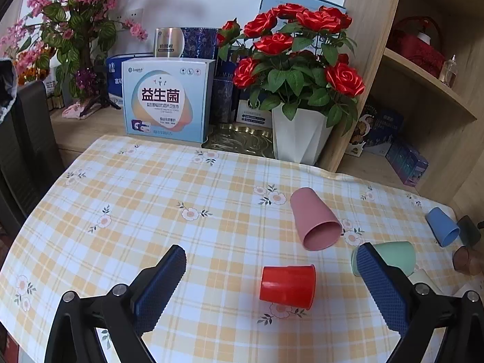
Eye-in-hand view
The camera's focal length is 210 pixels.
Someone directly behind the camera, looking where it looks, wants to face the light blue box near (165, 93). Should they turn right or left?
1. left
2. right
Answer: 1
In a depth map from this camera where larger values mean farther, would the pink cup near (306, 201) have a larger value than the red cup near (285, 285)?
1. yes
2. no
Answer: 1
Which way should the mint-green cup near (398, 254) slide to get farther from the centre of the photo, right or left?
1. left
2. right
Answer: 2
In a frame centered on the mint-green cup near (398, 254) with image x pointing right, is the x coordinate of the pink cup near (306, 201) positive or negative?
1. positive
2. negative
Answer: 2
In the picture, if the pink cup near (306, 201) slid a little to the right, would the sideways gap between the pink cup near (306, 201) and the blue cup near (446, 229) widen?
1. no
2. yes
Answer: 1
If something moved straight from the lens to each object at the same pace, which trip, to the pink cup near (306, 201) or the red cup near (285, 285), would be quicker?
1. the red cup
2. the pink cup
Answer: 1
